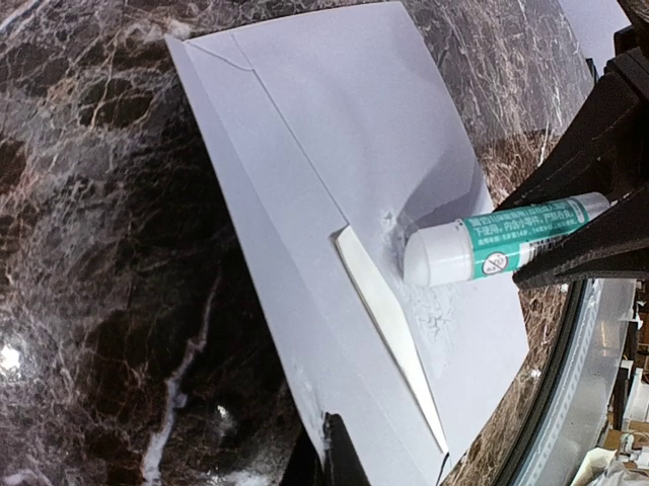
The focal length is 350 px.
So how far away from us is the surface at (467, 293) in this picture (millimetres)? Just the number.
152
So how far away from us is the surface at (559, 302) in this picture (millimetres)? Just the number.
232
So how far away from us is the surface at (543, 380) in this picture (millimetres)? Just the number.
222
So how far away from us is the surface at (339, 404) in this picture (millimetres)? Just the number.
110
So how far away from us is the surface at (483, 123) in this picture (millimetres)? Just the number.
165
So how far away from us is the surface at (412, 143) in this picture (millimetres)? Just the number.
131
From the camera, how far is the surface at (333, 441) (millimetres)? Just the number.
75
